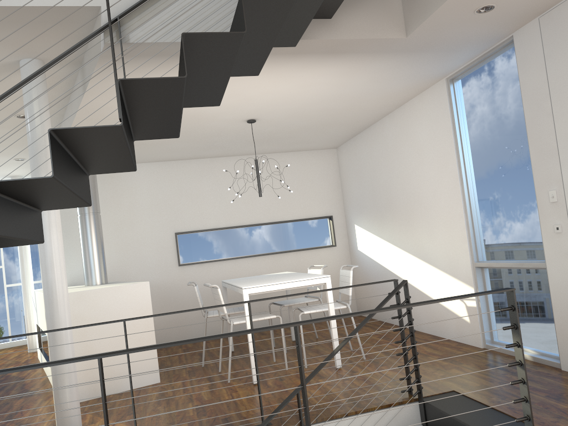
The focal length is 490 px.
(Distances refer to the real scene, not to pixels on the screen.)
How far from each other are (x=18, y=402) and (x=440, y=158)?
404 centimetres

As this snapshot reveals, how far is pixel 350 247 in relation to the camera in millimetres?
6413

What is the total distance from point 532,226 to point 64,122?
13.0 ft

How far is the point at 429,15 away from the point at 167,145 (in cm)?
315

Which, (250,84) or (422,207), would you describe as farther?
(422,207)

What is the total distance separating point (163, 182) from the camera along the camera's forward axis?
595 cm

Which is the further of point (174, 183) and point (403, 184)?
point (174, 183)

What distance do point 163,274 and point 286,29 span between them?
12.8ft

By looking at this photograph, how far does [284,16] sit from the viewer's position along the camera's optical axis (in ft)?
7.05

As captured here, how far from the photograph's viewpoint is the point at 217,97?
2627 mm

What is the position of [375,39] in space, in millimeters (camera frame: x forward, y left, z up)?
(3042, -565, 1156)

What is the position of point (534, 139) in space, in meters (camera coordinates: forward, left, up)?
(3.14, -1.60, 0.55)

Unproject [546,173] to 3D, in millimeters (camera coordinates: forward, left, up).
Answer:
(3079, -1641, 329)

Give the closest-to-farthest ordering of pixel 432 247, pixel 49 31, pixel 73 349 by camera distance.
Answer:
pixel 49 31 < pixel 73 349 < pixel 432 247

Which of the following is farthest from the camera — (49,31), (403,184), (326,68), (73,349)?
(403,184)

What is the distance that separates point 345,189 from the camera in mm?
6364

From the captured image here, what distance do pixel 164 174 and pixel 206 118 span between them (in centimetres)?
183

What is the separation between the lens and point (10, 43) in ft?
9.68

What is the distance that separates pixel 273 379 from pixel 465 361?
1.43 meters

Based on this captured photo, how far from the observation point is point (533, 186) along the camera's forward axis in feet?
10.8

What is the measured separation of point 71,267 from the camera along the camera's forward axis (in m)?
5.64

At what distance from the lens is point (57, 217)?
319cm
